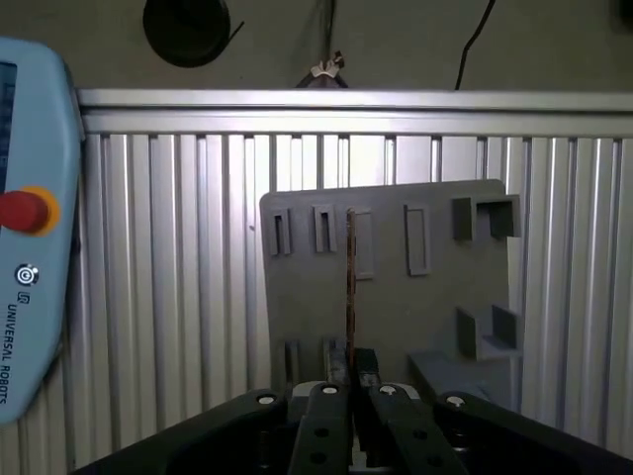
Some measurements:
(1) Tell which is farther away: the spot at pixel column 245, row 47 or the spot at pixel column 422, row 95. Answer in a sentence.
Solution: That would be the spot at pixel column 245, row 47.
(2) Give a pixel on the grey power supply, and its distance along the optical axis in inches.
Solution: I can't spot any grey power supply.
(3) Distance of the spot at pixel column 35, row 278 from the lens? Answer in inches. Answer in a sentence.
Solution: The spot at pixel column 35, row 278 sits about 11.6 inches away.
